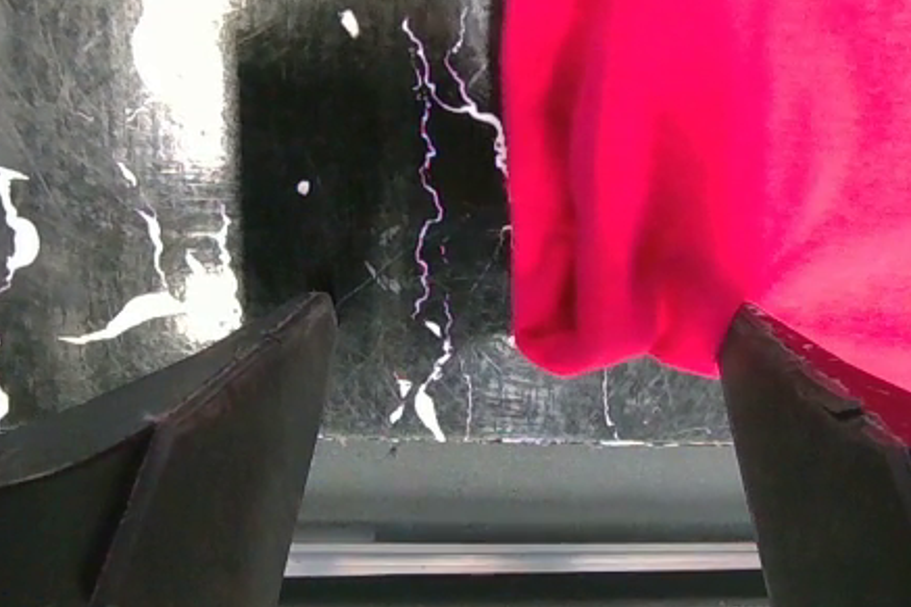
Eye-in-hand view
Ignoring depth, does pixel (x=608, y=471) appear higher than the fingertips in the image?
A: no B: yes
A: no
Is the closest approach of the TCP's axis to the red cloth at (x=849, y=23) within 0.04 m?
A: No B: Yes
A: No
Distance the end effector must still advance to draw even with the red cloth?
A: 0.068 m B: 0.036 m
B: 0.036 m
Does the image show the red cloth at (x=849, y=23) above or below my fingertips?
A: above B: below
A: above
